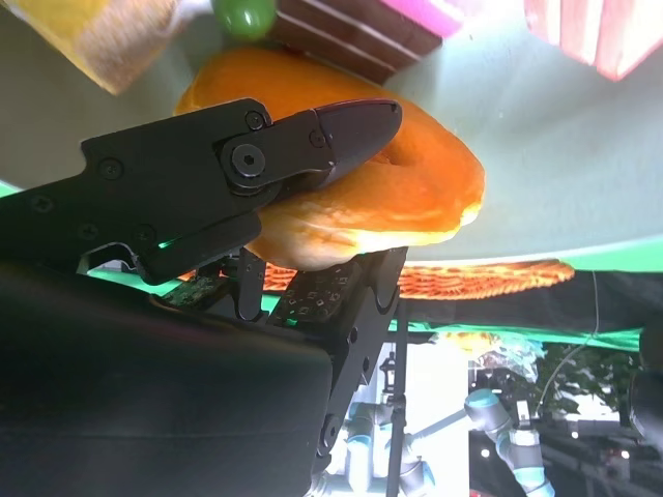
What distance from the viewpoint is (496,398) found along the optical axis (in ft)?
4.660

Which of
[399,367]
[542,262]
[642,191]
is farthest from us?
[399,367]

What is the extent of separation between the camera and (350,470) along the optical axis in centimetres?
150.7

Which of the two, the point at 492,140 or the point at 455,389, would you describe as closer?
the point at 492,140

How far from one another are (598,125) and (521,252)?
55 mm

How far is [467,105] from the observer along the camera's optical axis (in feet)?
0.576

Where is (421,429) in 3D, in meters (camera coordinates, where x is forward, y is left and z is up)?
(1.581, -0.333, -0.719)

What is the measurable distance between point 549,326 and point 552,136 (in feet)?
2.682

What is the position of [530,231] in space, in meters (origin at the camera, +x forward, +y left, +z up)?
(0.167, -0.081, 0.007)

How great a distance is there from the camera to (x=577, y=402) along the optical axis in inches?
131.02

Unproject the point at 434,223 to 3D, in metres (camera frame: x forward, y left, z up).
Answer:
(0.108, -0.026, 0.007)

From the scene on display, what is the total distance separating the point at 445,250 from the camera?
0.593ft

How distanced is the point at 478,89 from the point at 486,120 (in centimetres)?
1.5

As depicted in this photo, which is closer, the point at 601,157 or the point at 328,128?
the point at 328,128

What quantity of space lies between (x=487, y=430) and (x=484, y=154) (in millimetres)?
1463

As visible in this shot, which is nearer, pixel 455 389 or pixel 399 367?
pixel 399 367

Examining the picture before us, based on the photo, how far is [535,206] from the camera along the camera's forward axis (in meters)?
0.167

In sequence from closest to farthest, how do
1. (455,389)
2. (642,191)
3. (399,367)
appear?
(642,191) → (399,367) → (455,389)

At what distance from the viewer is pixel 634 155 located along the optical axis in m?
0.140

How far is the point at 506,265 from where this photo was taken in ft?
0.736

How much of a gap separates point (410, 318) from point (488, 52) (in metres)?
0.741

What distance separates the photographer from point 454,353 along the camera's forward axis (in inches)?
39.53

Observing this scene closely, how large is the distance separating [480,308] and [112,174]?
0.872 m
